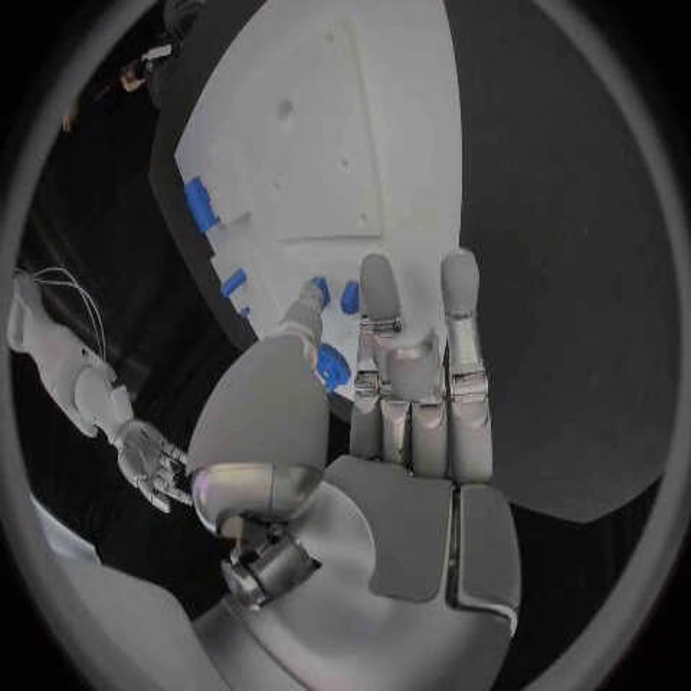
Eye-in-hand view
Between pixel (477, 172) and pixel (376, 193), the one lying at greater depth is pixel (376, 193).
The depth of pixel (275, 236) is 18cm.
The camera sees pixel (523, 360) at a depth of 11cm.
When pixel (324, 290) and pixel (495, 209) are compared by camera distance, the farther is pixel (324, 290).
